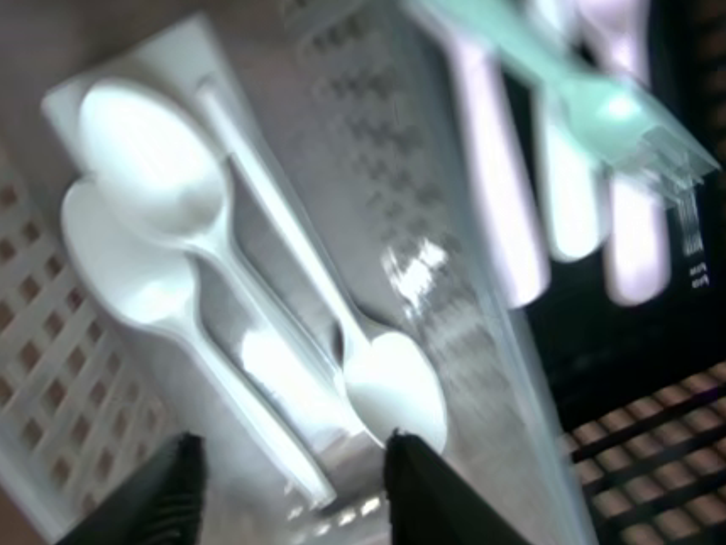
1. If the spoons near [166, 217] stays put, which way does the teal fork near [555, 65] go to reach it, right or left?
left
2. vertically in the picture, does the spoons near [166, 217] go down or up to reach the teal fork near [555, 65]?
up
3. If the gripper moves 20 cm straight forward, do its fingertips overshoot the position level with the spoons near [166, 217]? Yes or no?
yes
